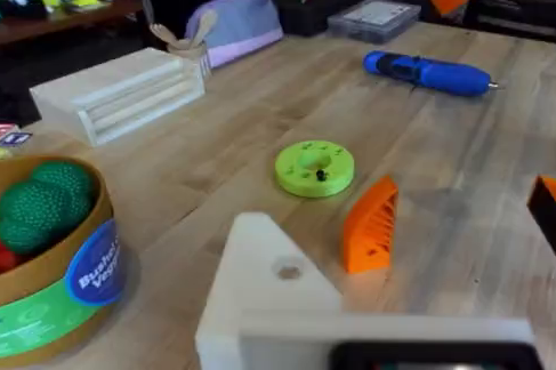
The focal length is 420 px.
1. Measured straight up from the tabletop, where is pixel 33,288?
0.080 metres
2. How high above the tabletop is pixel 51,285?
0.076 metres
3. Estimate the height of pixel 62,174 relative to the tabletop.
0.104 metres
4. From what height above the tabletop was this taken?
0.291 metres
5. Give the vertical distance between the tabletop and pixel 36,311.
0.062 metres
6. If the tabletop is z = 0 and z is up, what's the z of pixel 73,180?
0.098 metres
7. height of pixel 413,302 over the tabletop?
0.000 metres
